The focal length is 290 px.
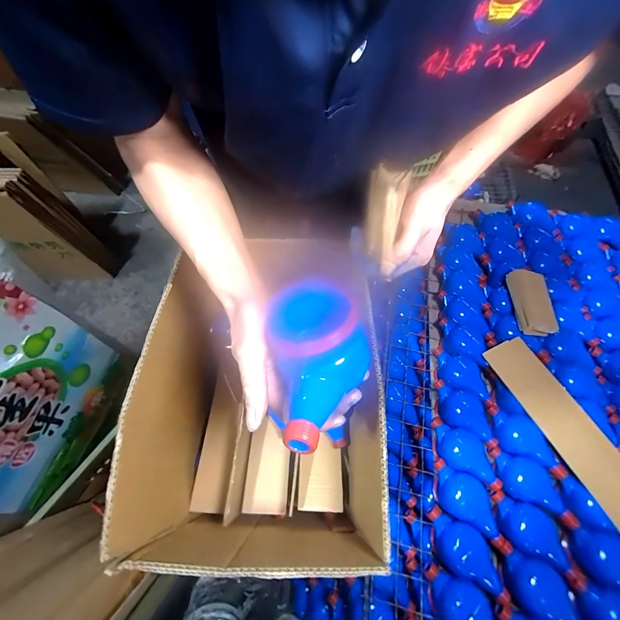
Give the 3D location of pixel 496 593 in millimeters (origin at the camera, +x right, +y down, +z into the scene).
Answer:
(308, 471, 481)

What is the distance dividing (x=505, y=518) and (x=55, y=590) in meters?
0.856

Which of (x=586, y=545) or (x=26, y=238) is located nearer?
(x=586, y=545)

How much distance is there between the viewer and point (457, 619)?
454mm

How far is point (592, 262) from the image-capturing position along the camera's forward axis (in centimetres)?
81.2

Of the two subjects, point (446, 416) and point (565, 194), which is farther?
point (565, 194)

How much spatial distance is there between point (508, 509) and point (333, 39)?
739mm

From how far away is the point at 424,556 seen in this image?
55.0cm

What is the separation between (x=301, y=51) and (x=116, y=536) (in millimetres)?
442

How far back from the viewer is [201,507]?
469 mm

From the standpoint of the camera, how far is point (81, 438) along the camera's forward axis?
2.591 feet

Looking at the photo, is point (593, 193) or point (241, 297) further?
point (593, 193)

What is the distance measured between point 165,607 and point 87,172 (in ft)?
5.342

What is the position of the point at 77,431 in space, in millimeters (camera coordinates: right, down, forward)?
(-621, 326, 765)

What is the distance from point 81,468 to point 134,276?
32.93 inches

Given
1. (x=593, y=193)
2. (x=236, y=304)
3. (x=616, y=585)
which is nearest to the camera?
(x=236, y=304)

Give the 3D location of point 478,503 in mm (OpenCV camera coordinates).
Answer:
(305, 352, 526)

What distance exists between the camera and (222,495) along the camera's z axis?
47.9 centimetres

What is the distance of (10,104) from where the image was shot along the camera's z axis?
1.103 m

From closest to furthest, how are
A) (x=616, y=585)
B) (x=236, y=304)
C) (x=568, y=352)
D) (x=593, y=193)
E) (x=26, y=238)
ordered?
(x=236, y=304) < (x=616, y=585) < (x=568, y=352) < (x=26, y=238) < (x=593, y=193)

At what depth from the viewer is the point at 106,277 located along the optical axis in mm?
1252

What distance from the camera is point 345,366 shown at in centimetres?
24.1

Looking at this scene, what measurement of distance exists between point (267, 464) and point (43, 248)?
1127mm
